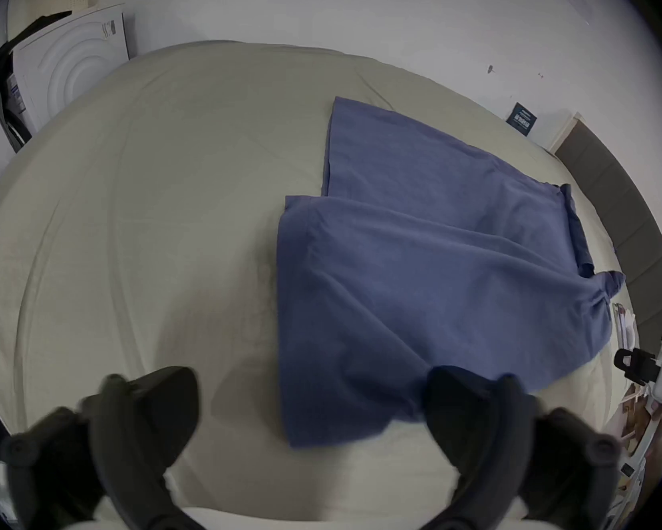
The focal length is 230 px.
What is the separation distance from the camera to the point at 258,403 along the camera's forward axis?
0.356ft

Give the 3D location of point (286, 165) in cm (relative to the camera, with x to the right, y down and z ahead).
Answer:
(-3.9, -8.9, 18.6)

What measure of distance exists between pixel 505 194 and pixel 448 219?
0.142 meters

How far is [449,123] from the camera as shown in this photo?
0.345 metres

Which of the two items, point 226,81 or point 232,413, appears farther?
point 226,81

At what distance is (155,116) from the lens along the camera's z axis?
199 millimetres

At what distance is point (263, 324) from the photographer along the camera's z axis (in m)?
0.128

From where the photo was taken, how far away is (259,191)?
0.546ft

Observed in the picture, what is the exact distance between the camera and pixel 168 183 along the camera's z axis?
15.4 cm

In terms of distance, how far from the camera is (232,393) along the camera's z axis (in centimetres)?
10.7

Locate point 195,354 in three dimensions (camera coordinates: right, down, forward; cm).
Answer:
(-7.8, 5.3, 11.0)

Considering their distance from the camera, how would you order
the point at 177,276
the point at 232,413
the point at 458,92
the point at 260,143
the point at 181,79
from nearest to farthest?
the point at 232,413 → the point at 177,276 → the point at 260,143 → the point at 181,79 → the point at 458,92

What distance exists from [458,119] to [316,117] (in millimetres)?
367

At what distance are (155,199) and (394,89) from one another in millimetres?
493

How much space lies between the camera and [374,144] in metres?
0.229

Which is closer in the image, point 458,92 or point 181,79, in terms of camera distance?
point 181,79

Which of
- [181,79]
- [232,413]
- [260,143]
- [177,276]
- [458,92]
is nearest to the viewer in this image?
[232,413]

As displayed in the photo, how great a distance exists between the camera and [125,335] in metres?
0.100

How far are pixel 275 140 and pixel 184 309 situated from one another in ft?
0.580

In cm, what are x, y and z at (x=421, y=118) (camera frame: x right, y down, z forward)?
(15.7, -24.4, 31.4)

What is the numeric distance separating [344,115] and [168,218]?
9.34 inches

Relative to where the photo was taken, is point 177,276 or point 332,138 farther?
point 332,138

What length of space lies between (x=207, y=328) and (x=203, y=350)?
0.014 metres
